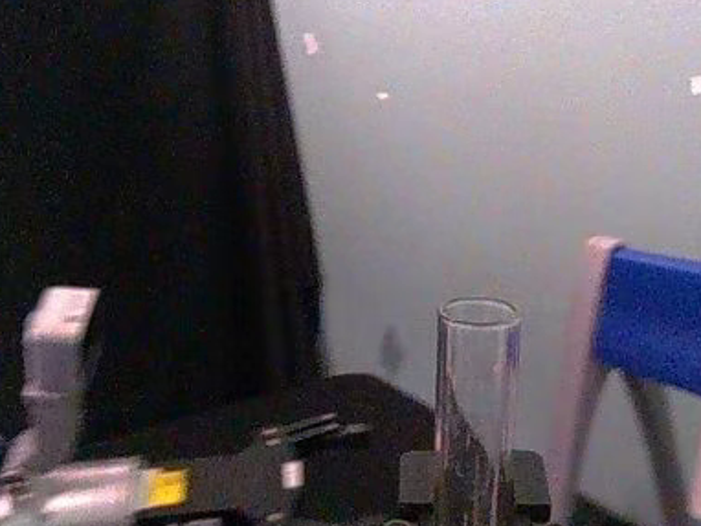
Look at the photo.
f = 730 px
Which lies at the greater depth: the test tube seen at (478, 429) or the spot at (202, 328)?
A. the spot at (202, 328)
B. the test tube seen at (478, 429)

A

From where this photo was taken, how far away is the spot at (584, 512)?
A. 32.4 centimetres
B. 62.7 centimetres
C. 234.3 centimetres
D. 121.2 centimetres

B

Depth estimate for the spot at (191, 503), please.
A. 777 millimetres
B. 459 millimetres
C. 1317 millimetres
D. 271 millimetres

B

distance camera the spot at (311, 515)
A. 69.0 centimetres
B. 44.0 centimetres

A

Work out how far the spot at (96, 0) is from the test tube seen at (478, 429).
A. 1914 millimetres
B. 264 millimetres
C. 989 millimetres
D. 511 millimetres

C

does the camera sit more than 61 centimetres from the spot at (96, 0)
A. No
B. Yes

B

